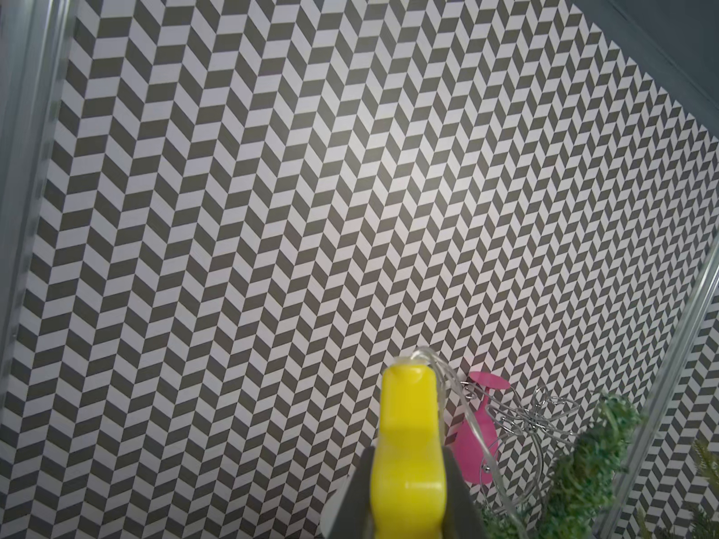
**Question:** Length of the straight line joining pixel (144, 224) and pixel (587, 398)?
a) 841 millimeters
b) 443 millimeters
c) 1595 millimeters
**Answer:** a)

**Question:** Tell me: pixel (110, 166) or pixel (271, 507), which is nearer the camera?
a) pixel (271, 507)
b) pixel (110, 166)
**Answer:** b)

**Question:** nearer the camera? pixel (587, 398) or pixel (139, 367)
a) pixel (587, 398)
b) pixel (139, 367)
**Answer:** b)

